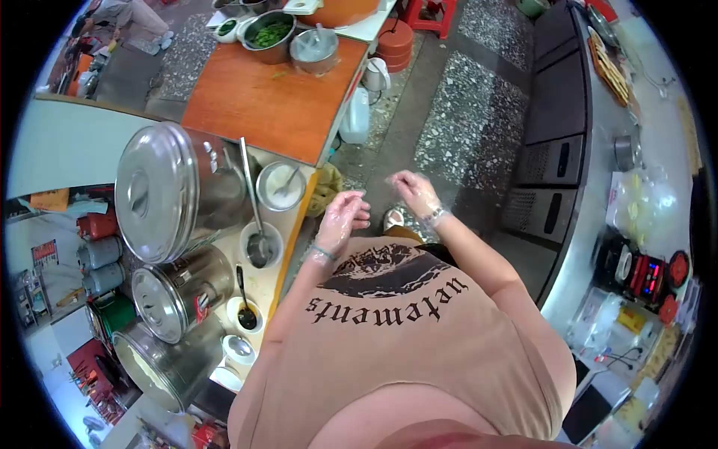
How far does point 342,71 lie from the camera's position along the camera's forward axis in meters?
0.597

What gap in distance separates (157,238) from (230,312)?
1.806 ft

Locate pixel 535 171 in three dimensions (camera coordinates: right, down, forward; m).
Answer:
(1.000, -0.323, 0.990)

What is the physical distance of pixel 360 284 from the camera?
29.0 centimetres

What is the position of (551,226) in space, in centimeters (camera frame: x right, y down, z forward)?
(88.3, -0.9, 77.6)

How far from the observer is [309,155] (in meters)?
0.635

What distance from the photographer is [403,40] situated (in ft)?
3.510

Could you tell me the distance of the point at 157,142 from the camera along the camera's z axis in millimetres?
347

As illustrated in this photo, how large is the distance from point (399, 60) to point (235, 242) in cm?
140.9

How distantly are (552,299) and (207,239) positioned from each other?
4.201 feet

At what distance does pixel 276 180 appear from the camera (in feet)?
2.493

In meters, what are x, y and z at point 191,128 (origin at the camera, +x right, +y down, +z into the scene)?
(-0.582, -0.347, 0.585)

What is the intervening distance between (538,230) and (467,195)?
0.595m

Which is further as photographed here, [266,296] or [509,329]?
[266,296]

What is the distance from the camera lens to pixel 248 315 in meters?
0.838

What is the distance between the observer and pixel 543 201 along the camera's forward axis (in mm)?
874

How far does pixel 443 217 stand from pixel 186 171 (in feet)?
1.795

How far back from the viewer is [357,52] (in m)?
0.585

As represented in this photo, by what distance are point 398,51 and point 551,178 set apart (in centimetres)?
116.8
